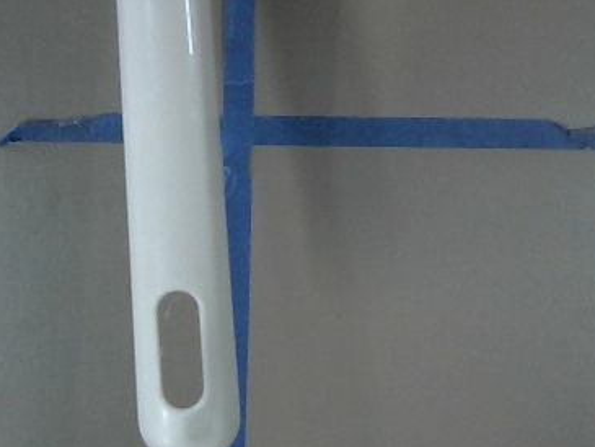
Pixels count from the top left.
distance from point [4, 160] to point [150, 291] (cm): 10.1
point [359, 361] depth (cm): 27.3
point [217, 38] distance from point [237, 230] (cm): 6.4
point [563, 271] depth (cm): 27.0
